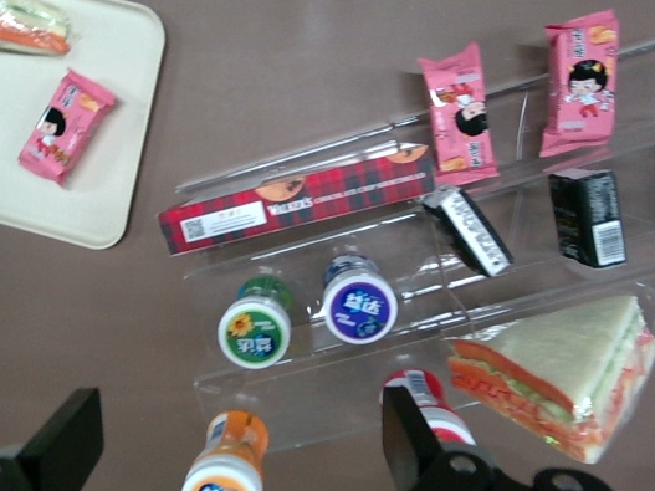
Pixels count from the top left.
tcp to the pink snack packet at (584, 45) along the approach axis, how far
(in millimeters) Approx. 283 millimeters.
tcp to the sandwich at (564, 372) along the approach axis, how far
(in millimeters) Approx. 127 millimeters.
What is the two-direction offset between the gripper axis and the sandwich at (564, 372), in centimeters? Right 18.3 centimeters / down 5.1 centimeters.
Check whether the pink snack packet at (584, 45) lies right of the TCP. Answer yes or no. Yes.
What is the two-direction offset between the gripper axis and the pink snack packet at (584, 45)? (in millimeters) Right 276 millimeters / up 176 millimeters.
